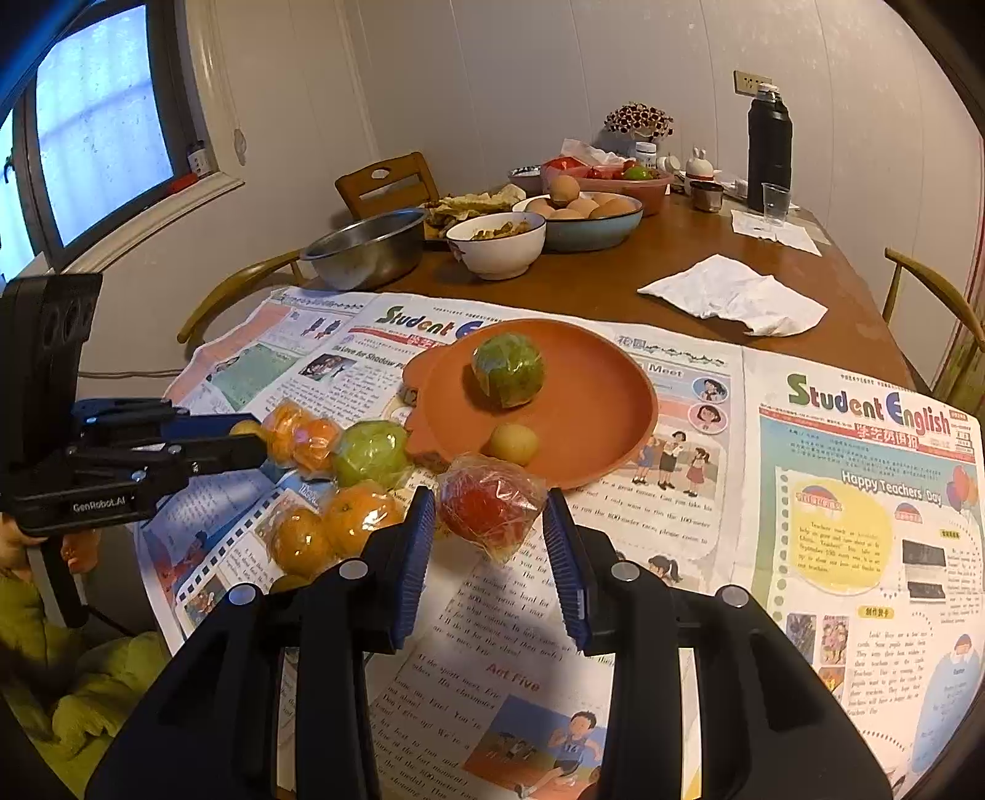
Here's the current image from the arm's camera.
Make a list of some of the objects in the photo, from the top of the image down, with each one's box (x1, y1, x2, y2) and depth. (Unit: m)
1. white crumpled paper: [560, 138, 627, 166], 0.617 m
2. wooden chair: [335, 151, 440, 220], 0.992 m
3. blue bowl: [513, 192, 643, 252], 0.421 m
4. stainless steel basin: [300, 208, 425, 290], 0.410 m
5. white bowl: [446, 212, 547, 280], 0.375 m
6. wooden chair: [177, 250, 308, 350], 0.884 m
7. white crumpled paper: [638, 254, 827, 336], 0.334 m
8. orange plate: [403, 319, 658, 489], 0.229 m
9. green plastic-wrapped fruit: [472, 334, 544, 409], 0.223 m
10. orange plastic-wrapped fruit: [293, 418, 342, 477], 0.206 m
11. green plastic-wrapped fruit: [332, 420, 412, 490], 0.193 m
12. orange plastic-wrapped fruit: [324, 481, 403, 559], 0.164 m
13. orange plastic-wrapped fruit: [270, 508, 335, 580], 0.159 m

